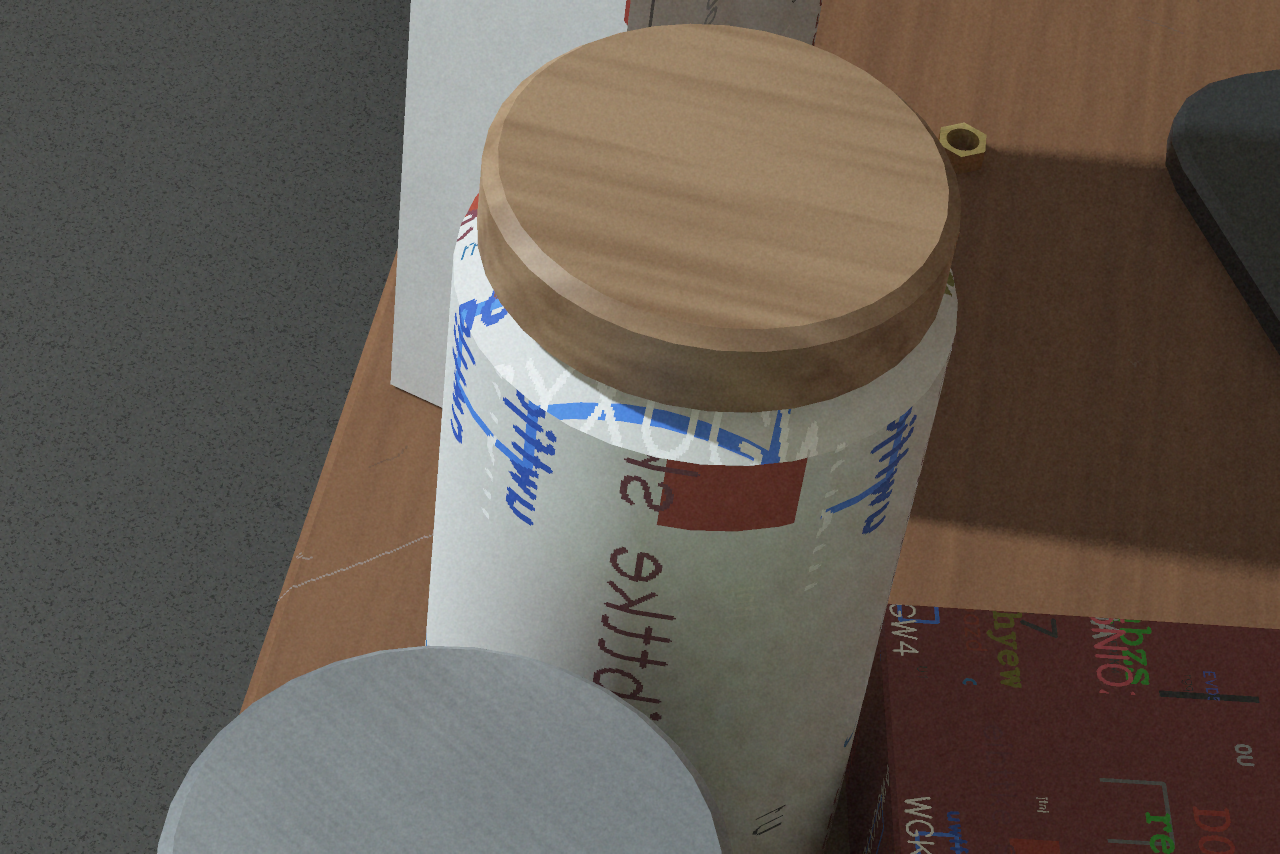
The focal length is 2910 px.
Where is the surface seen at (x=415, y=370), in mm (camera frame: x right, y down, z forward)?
(-42, -10, 539)

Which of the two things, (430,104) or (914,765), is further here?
(430,104)

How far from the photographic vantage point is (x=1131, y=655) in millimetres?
468

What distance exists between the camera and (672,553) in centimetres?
38.5

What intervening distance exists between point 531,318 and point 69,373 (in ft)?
3.419

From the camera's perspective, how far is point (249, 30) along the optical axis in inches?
61.72

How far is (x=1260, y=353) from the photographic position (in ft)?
1.887

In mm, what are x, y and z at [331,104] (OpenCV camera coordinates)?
(-163, -170, 1533)

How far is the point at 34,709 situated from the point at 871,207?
0.926 metres

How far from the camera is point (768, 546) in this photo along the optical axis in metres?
0.385

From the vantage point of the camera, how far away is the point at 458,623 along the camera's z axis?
1.387 ft

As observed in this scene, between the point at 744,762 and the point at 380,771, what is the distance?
7.5 centimetres

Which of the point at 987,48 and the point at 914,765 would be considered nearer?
the point at 914,765

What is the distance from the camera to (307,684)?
0.373m

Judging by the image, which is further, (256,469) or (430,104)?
(256,469)

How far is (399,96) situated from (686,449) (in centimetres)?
119.2

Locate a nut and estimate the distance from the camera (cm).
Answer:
(965, 141), 60.7 cm

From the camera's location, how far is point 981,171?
1.983ft
